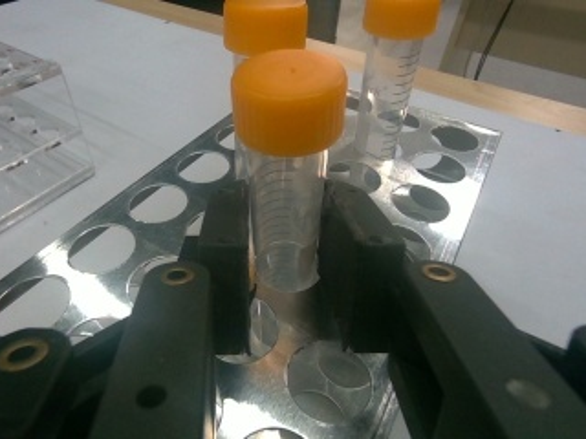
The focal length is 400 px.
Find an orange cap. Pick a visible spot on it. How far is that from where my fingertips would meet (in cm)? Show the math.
Where the fingertips would meet: at (287, 242), depth ≈ 11.2 cm
Orange cap: at (266, 22), depth ≈ 8.8 cm
Forward = object depth − fingertip depth = 8.8 − 11.2 = -2.4 cm
Right of the fingertips ≈ -0.7 cm
Down from the fingertips ≈ -5.0 cm
Distance = √(forward² + right² + down²) = √((-2.4)² + (-0.7)² + (-5.0)²) = 5.6 cm
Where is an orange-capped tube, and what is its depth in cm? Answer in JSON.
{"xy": [290, 83], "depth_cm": 6.9}
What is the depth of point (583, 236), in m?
0.223
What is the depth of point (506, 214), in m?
0.235
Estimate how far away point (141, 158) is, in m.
0.268
